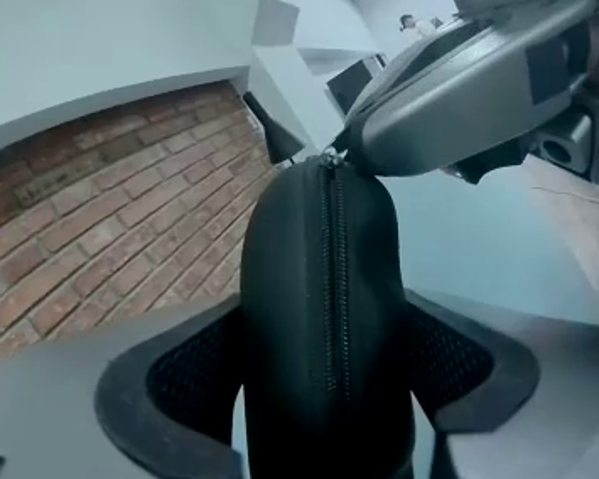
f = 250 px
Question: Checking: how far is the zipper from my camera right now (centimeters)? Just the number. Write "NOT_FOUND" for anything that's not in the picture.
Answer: 8.9

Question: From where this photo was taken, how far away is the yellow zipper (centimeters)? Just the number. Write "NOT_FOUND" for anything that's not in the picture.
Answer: NOT_FOUND

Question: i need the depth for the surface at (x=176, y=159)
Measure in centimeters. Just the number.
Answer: 76.5

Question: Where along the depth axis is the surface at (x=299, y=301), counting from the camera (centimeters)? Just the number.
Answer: 9.2

